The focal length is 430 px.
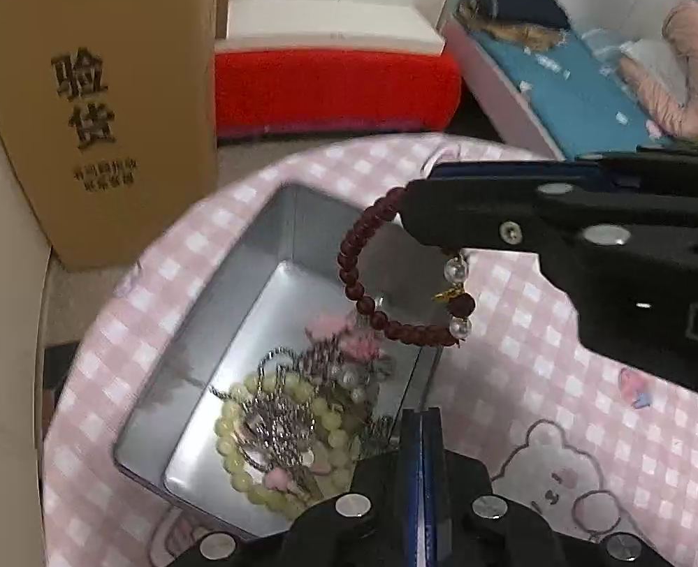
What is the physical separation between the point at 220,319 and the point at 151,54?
2.182ft

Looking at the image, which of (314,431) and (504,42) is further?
(504,42)

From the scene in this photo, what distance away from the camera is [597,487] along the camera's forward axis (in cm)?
19.9

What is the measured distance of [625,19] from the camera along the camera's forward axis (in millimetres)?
1339

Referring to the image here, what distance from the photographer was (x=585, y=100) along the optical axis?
1.07 meters

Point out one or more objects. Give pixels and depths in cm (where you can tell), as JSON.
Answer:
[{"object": "bed", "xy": [567, 84], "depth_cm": 109.8}, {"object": "pink checked cloth", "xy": [630, 447], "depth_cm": 21.5}, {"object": "open silver tin", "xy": [211, 349], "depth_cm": 19.5}, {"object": "dark red bead bracelet", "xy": [361, 265]}, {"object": "red bench", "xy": [337, 77], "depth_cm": 114.7}, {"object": "tall cardboard box", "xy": [106, 77], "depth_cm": 62.2}]

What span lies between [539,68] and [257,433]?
132.5 centimetres

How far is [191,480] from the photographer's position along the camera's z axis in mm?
181

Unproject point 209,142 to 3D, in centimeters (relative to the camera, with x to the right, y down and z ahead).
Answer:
(-32.5, -32.0, 91.8)

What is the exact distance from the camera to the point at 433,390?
0.731 feet

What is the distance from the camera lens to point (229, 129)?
1.22m

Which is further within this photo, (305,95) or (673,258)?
(305,95)

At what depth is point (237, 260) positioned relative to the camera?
0.18m

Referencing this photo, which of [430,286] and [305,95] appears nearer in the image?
[430,286]

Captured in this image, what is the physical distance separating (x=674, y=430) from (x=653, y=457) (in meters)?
0.03

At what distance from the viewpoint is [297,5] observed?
3.863 feet

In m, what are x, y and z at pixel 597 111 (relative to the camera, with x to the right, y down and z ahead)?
(0.702, -0.527, 1.046)

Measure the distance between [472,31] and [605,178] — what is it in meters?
1.41
